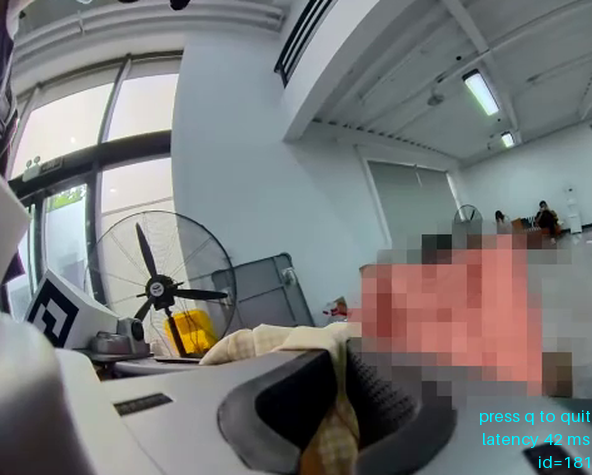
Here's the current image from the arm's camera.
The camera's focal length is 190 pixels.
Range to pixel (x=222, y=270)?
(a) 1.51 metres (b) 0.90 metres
a
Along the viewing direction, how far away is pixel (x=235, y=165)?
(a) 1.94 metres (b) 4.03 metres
a
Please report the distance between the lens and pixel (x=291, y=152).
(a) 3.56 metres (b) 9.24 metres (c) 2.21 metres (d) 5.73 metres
c
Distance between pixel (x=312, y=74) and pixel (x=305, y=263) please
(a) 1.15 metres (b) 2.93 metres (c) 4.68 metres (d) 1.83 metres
d
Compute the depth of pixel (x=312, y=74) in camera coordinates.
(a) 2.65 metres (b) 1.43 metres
b
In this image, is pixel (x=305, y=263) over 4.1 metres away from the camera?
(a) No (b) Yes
a
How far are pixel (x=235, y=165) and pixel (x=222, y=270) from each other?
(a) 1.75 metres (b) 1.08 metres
b
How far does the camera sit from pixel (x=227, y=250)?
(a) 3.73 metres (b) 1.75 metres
b
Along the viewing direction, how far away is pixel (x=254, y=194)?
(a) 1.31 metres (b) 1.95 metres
b
